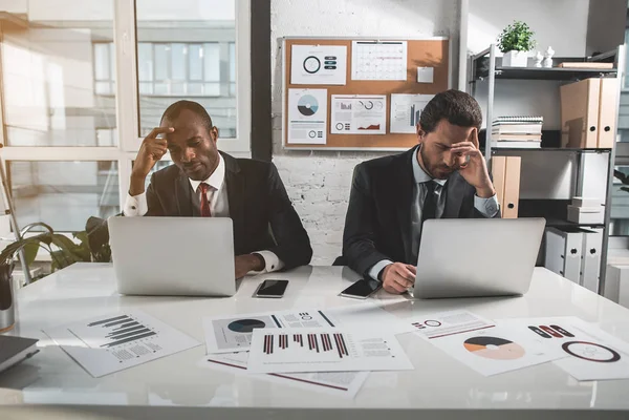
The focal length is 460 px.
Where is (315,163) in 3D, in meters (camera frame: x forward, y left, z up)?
(2.86, 0.00, 0.29)

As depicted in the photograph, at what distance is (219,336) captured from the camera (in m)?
0.98

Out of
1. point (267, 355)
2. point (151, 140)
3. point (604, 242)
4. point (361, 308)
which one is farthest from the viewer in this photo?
point (604, 242)

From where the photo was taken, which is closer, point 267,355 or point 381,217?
point 267,355

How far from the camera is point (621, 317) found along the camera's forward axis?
1123 mm

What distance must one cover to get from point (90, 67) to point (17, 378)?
2846 millimetres

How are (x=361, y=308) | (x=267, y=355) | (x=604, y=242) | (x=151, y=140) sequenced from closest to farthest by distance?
1. (x=267, y=355)
2. (x=361, y=308)
3. (x=151, y=140)
4. (x=604, y=242)

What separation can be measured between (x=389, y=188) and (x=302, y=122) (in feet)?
3.70

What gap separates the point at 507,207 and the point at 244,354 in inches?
88.6

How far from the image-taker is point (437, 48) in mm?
2775

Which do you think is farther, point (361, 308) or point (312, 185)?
point (312, 185)

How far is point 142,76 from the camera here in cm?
289

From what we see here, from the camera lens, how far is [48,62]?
307cm

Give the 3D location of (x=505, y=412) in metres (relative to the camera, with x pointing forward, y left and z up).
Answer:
(0.69, -0.28, -0.30)

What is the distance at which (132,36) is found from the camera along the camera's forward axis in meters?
2.80

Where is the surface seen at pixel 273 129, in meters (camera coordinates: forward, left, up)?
(2.85, 0.25, 0.49)

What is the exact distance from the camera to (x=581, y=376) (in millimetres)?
801

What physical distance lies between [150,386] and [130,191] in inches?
43.4

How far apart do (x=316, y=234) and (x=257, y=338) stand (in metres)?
1.94

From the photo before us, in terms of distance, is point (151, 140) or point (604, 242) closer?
point (151, 140)

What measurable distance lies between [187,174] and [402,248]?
934 millimetres

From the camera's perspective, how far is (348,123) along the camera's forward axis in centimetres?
282

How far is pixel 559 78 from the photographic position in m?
2.88
